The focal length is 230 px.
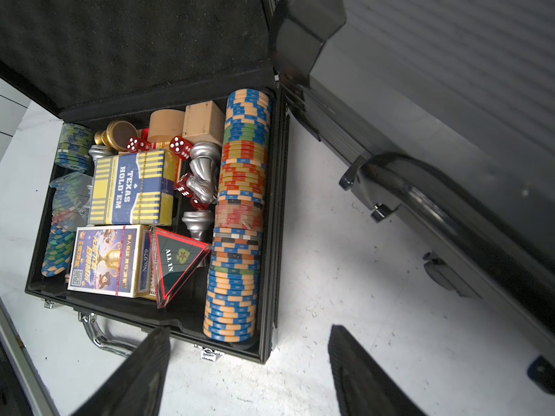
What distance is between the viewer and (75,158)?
0.250m

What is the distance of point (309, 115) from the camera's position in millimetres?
177

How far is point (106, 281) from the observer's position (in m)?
0.197

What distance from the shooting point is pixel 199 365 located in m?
0.201

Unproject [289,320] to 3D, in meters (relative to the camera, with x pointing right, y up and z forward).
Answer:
(0.009, -0.085, 0.191)

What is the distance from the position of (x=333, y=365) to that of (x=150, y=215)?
0.180 meters

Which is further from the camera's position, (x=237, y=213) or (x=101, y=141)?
(x=101, y=141)

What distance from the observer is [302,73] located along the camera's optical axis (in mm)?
135

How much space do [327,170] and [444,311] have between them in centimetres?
12.4

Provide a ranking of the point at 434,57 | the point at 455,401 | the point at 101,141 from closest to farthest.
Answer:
1. the point at 434,57
2. the point at 455,401
3. the point at 101,141

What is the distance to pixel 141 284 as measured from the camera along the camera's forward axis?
0.193 m

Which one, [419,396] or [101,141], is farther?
[101,141]

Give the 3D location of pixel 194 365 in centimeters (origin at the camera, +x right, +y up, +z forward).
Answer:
(-7.5, -13.3, 20.2)

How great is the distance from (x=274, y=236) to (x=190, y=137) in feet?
0.369

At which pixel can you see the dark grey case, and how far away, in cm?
(464, 90), 10.0 cm

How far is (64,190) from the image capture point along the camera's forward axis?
24.5cm

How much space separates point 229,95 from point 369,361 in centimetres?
19.9

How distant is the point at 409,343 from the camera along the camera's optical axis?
0.171 m
